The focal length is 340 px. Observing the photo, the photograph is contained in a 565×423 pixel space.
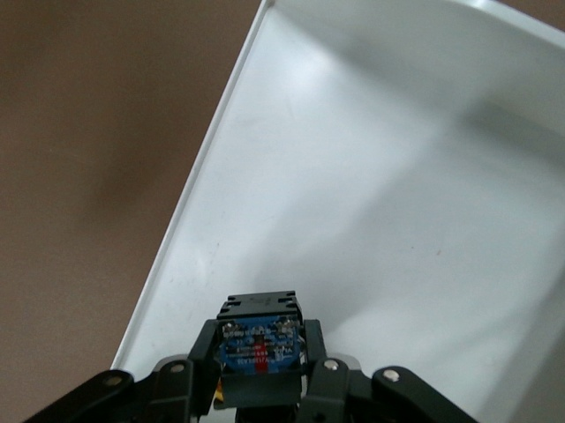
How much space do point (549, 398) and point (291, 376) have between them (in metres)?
0.173

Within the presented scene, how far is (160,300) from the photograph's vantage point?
0.216 metres

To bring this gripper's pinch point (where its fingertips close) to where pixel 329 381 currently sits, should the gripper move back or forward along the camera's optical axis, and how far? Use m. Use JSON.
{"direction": "back", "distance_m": 0.057}

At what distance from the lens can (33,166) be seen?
260 millimetres

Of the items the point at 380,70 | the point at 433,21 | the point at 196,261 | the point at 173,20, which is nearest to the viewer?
the point at 433,21

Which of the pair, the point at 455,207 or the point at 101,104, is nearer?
the point at 455,207

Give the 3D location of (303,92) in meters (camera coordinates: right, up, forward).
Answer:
(0.011, 0.070, 0.197)

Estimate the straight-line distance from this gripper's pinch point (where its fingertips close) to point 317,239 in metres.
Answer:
0.065

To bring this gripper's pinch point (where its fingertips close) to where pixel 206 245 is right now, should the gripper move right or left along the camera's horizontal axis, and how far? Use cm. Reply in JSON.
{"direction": "left", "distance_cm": 3.7}

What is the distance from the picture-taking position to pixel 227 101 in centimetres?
20.0

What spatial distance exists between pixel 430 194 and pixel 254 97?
11.6 cm

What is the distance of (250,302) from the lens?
0.155 meters

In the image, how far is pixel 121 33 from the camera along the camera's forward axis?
0.810 feet

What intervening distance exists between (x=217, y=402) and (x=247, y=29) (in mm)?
235

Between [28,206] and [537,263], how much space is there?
0.353 m

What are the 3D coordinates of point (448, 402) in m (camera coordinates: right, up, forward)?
(0.046, -0.053, 0.095)

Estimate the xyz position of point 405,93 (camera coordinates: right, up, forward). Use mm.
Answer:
(67, 67, 190)

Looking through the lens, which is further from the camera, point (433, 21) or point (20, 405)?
point (20, 405)

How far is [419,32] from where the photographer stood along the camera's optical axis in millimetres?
153

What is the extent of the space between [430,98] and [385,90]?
0.025 metres

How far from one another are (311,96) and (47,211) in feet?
0.726

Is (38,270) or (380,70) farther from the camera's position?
(38,270)

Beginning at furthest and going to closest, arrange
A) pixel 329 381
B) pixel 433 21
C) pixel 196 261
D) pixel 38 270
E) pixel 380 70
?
pixel 38 270 → pixel 196 261 → pixel 380 70 → pixel 433 21 → pixel 329 381

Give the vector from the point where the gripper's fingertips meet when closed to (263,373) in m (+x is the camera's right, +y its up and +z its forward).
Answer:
(0.003, -0.003, -0.030)

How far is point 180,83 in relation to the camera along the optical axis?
250 mm

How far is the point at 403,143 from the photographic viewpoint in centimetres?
19.3

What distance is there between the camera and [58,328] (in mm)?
274
